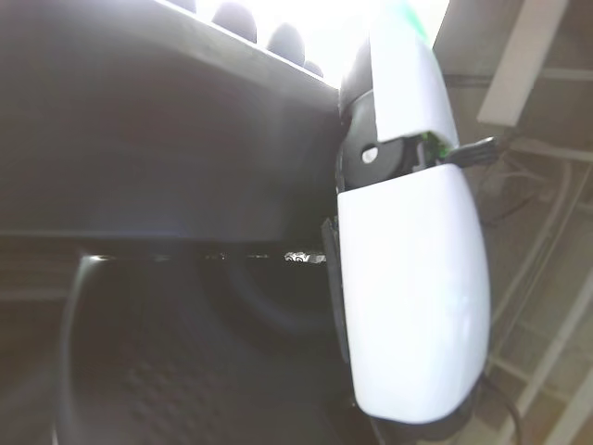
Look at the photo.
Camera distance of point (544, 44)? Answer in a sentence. The estimated depth of point (544, 44) from the camera is 1.53 meters.
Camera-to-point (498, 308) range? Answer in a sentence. The picture puts point (498, 308) at a depth of 2.07 meters.
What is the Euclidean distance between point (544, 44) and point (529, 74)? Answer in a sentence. The actual distance between point (544, 44) and point (529, 74) is close to 0.15 meters.
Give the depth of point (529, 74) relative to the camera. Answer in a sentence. Relative to the camera, point (529, 74) sits at a depth of 1.58 meters.
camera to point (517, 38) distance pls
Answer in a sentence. The distance from the camera to point (517, 38) is 1.59 meters.
